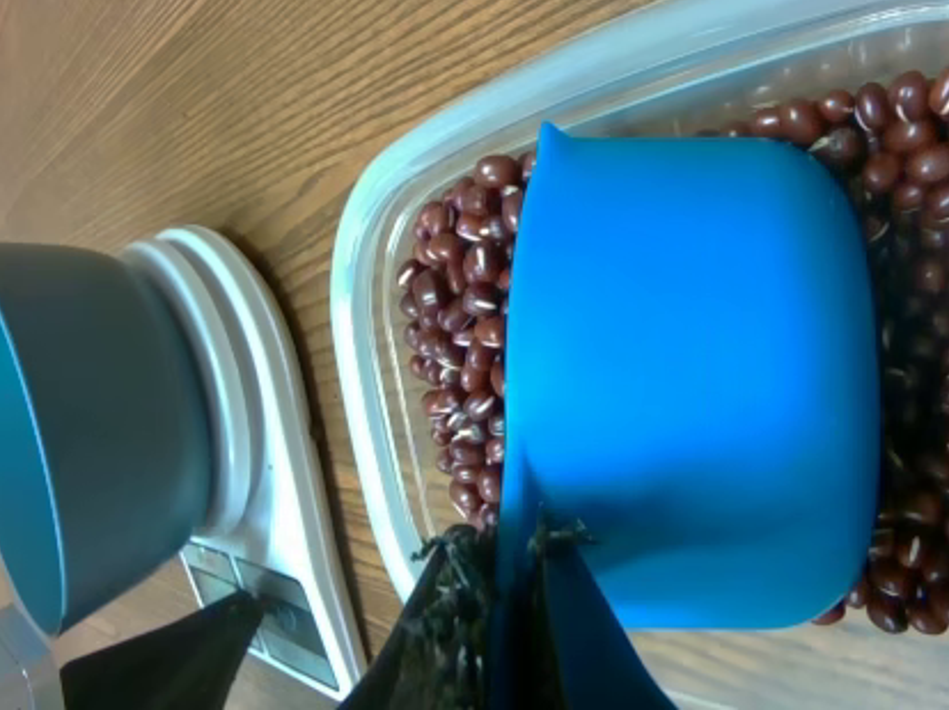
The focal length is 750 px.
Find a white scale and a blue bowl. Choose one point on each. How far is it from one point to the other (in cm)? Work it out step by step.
White scale: at (264, 550), depth: about 33.6 cm
Blue bowl: at (74, 388), depth: about 25.6 cm
Gap in the image plane: about 9.2 cm
Depth gap = 33.6 - 25.6 = 8.0 cm
Distance = sqrt(gap in the image plane^2 + depth gap^2) = sqrt(9.2^2 + 8.0^2) = 12.2 cm
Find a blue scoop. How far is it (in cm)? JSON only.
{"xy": [691, 363], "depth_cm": 8.8}
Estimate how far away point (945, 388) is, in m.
0.112
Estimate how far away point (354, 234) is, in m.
0.155
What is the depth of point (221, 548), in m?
0.369
